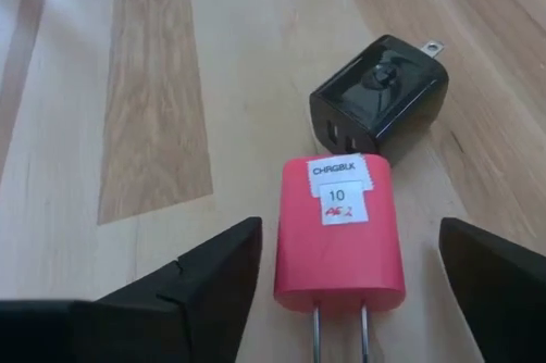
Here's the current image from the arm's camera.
Query: If you stood in front of the camera facing into its lens, which hand would be on the side of the black plastic charger cube at column 381, row 100: left or right?
a: right
b: left
Result: b: left
Query: In top-left-origin pixel coordinates, would checking whether the y of the red-pink plastic plug-in charger at column 339, row 233 is below the y of the black plastic charger cube at column 381, row 100 numerically return true?
a: no
b: yes
Result: a: no
Query: Which way should the wrist camera pan, right or left, to bring the black plastic charger cube at column 381, row 100 to the middle of the image?
a: left
b: right
Result: b: right
